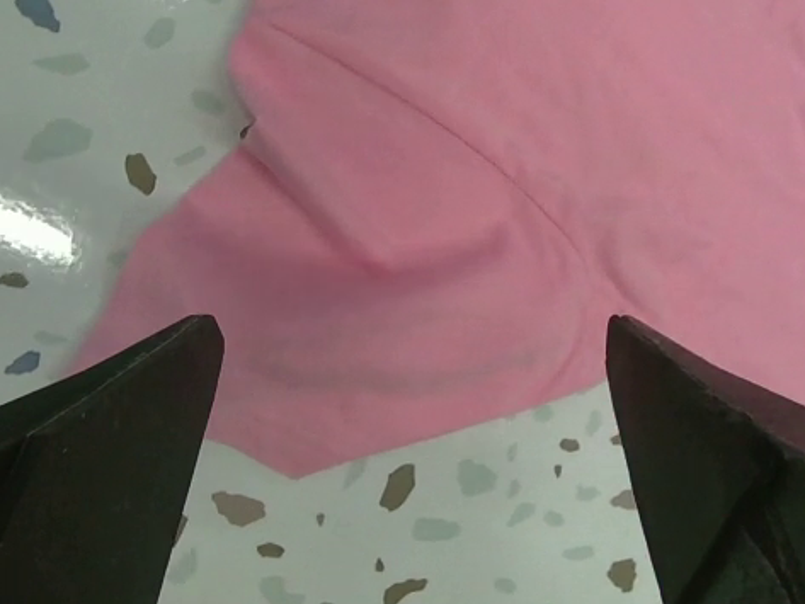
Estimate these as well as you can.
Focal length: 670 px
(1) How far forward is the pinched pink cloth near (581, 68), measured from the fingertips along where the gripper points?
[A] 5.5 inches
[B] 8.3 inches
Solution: [A]
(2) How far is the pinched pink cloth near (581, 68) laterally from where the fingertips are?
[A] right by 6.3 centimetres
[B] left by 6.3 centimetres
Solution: [A]
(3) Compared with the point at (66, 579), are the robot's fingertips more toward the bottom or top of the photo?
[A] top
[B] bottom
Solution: [A]
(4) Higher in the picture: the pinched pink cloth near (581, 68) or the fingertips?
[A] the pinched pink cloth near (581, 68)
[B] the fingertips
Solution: [A]
